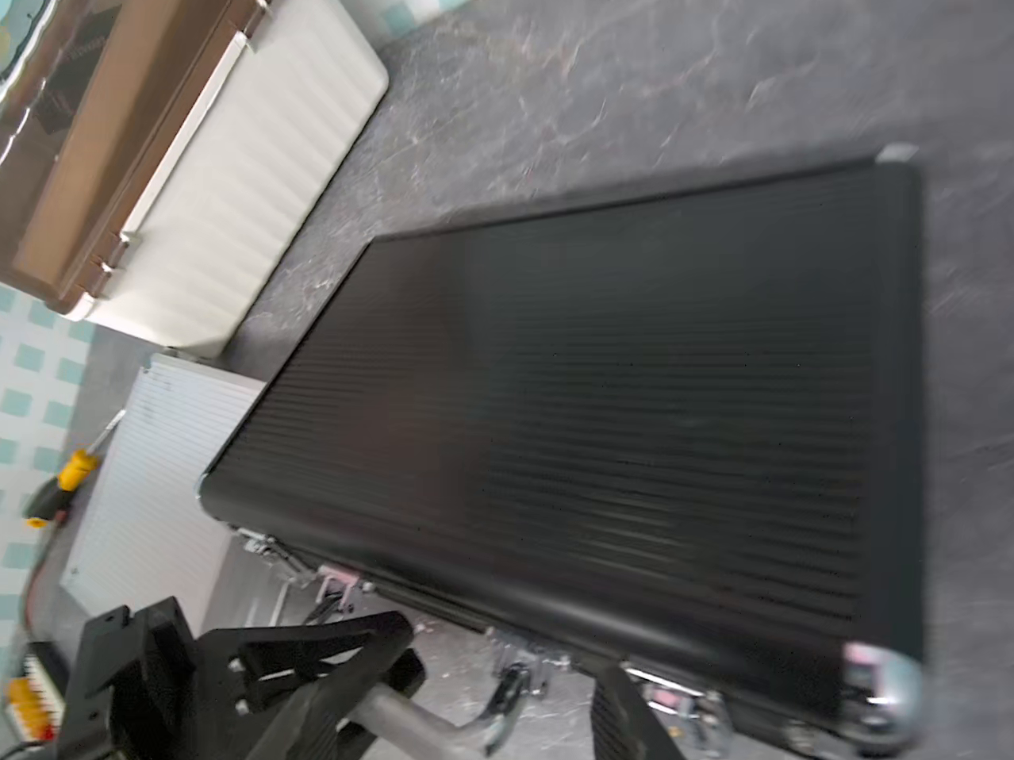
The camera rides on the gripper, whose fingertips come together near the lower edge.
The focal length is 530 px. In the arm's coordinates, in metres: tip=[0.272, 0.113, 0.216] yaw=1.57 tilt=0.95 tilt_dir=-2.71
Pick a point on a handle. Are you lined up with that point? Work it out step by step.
Handle: pixel (507, 697)
Spot straight below the gripper: (665, 678)
Gap right in the image ≈ -0.028 m
Gap up in the image ≈ -0.002 m
Image right, in the arm's axes = (cos(yaw), sin(yaw)) = (cos(1.57), sin(1.57)) = (0.001, 1.000)
Image up, in the arm's axes = (-sin(yaw), cos(yaw)) = (-1.000, 0.001)
Move = gap right × image right + gap up × image up = -0.028 × (0.001, 1.000) + (-0.002) × (-1.000, 0.001) = (0.002, -0.028) m
Target = tip + move = (0.272, 0.113) + (0.002, -0.028) = (0.274, 0.085) m
Distance to move = √(0.002² + (-0.028)²) = 0.028 m
Lined up (within 0.02 m)? 0.028 ≥ 0.02, so no
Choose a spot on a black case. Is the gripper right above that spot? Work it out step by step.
Black case: pixel (592, 426)
Spot straight below the gripper: (665, 678)
Gap right in the image ≈ 0.005 m (measured in the arm's xy plane; from this camera angle, the point appears left of the landing spot)
Gap up in the image ≈ 0.084 m
Image right, in the arm's axes = (cos(yaw), sin(yaw)) = (cos(1.57), sin(1.57)) = (0.001, 1.000)
Image up, in the arm's axes = (-sin(yaw), cos(yaw)) = (-1.000, 0.001)
Move = gap right × image right + gap up × image up = 0.005 × (0.001, 1.000) + 0.084 × (-1.000, 0.001) = (-0.084, 0.005) m
Target = tip + move = (0.272, 0.113) + (-0.084, 0.005) = (0.188, 0.118) m
Distance to move = √((-0.084)² + 0.005²) = 0.084 m
Lined up (within 0.02 m)? 0.084 ≥ 0.02, so no
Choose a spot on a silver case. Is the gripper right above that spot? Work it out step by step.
Silver case: pixel (147, 499)
Spot straight below the gripper: (665, 678)
Gap right in the image ≈ -0.369 m
Gap up in the image ≈ 0.111 m
Image right, in the arm's axes = (cos(yaw), sin(yaw)) = (cos(1.57), sin(1.57)) = (0.001, 1.000)
Image up, in the arm's axes = (-sin(yaw), cos(yaw)) = (-1.000, 0.001)
Move = gap right × image right + gap up × image up = -0.369 × (0.001, 1.000) + 0.111 × (-1.000, 0.001) = (-0.111, -0.369) m
Target = tip + move = (0.272, 0.113) + (-0.111, -0.369) = (0.161, -0.256) m
Distance to move = √((-0.111)² + (-0.369)²) = 0.385 m
Lined up (within 0.02 m)? 0.385 ≥ 0.02, so no
